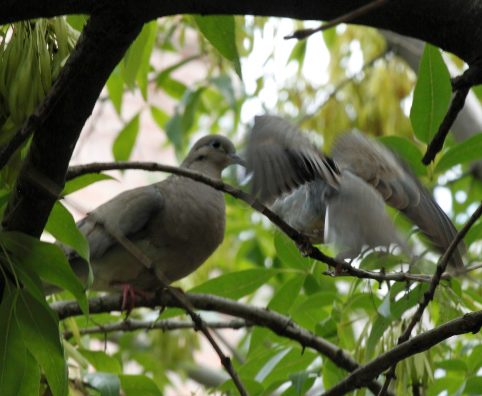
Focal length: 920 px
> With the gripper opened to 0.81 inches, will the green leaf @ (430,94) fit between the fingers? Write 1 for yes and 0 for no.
0
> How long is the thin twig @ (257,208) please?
approx. 11.7 inches
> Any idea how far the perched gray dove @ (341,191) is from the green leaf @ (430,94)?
approx. 4.5 inches
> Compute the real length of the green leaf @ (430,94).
approx. 3.3 inches
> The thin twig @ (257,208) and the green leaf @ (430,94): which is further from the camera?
the green leaf
